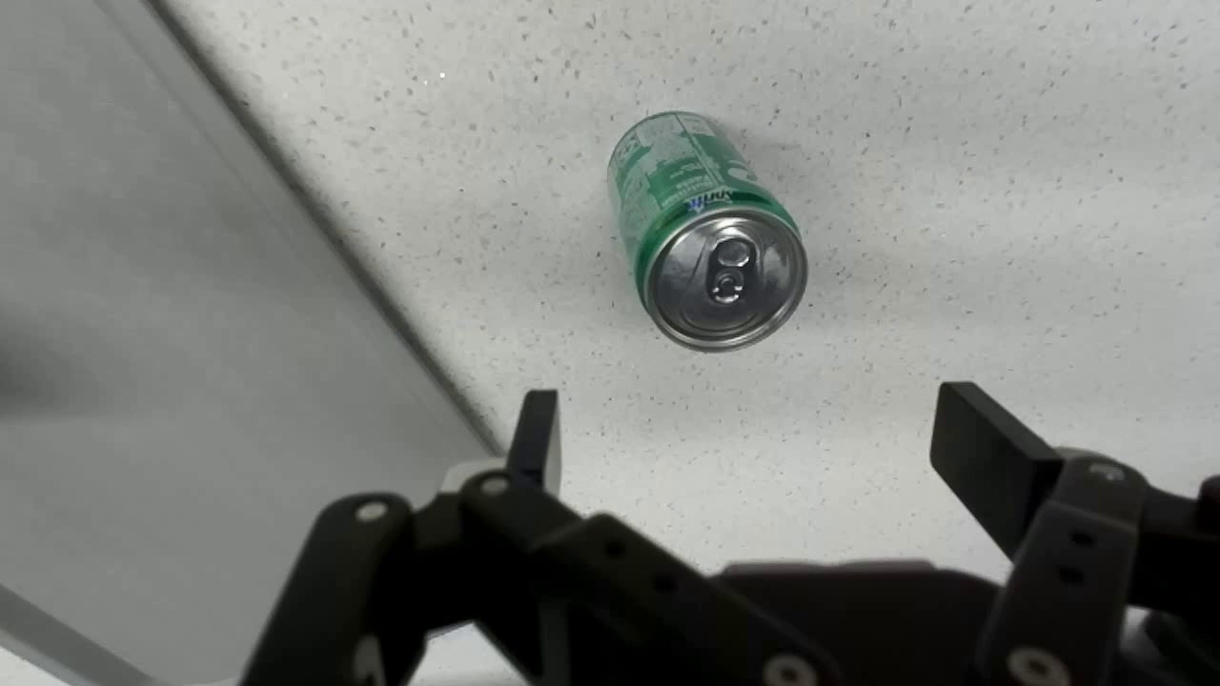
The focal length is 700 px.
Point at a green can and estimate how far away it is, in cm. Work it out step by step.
Pixel: (705, 222)
Opposite edges: (628, 255), (778, 203)
Size in the image = sqrt((778 - 628)^2 + (255 - 203)^2) = 159 px
Actual size: about 5.1 cm
Depth = focal length * actual size / size in the image = 700 * 5.1 / 159 = 22.5 cm
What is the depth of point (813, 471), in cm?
42.6
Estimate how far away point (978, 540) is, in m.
0.484
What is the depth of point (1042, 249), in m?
0.359
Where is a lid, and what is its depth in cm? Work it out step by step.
Pixel: (730, 270)
Opposite edges: (659, 326), (795, 233)
Size in the image = sqrt((795 - 659)^2 + (326 - 233)^2) = 165 px
Actual size: about 5.3 cm
Depth = focal length * actual size / size in the image = 700 * 5.3 / 165 = 22.5 cm
